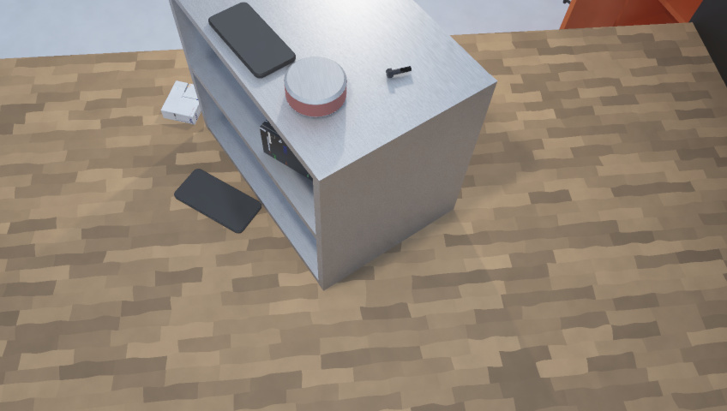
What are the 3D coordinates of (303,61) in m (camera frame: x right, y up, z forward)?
(-0.082, 0.198, 0.840)

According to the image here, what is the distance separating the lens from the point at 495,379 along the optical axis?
40.99 inches

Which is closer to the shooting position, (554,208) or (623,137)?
(554,208)

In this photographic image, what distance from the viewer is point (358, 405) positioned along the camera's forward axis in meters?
1.011

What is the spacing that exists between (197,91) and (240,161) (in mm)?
157

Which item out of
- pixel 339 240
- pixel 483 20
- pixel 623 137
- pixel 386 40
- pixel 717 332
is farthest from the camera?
pixel 483 20

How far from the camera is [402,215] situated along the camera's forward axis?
1.061 m

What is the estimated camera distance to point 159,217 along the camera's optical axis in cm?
117.0

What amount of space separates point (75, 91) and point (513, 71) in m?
0.961

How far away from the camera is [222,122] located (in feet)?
4.157

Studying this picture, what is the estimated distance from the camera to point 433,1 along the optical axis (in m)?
2.462

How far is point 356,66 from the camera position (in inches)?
34.89

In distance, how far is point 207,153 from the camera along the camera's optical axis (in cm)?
124.6

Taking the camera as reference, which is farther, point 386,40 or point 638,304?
point 638,304

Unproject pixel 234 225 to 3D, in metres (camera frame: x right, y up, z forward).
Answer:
(-0.243, -0.038, 1.158)

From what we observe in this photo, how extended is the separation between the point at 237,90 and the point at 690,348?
36.19 inches

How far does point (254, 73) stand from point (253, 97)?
36mm
